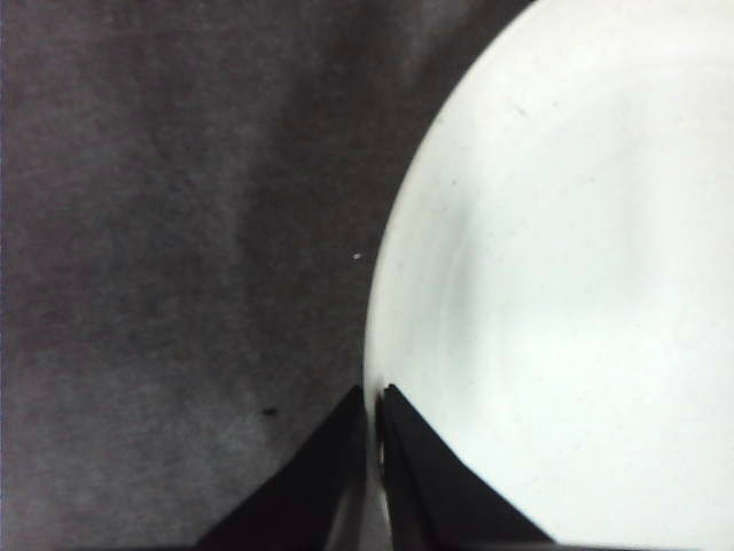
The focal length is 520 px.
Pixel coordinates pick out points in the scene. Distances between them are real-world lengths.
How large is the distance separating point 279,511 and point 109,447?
0.083 meters

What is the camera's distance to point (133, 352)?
0.437 ft

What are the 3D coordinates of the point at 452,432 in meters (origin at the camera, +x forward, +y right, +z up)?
(0.139, 0.020, -0.042)

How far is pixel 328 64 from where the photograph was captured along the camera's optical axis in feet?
0.436

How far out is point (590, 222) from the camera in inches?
5.62

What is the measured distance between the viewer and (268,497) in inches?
3.03

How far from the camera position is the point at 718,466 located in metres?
0.157

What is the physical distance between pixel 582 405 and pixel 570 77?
0.089 m

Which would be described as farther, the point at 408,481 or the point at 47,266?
the point at 47,266

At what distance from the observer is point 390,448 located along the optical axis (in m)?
0.100

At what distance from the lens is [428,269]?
13.1 cm

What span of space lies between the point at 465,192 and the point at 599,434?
80 mm

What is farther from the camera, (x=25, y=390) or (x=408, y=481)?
(x=25, y=390)

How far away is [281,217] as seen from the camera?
13.5 centimetres

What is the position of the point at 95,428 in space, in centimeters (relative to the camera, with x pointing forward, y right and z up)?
(13.4, -7.2, -3.9)

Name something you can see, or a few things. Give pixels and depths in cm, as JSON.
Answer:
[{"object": "white plate", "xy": [551, 288], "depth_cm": 14.3}]

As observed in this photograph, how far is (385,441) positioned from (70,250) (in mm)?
90

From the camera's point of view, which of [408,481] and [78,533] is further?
[78,533]
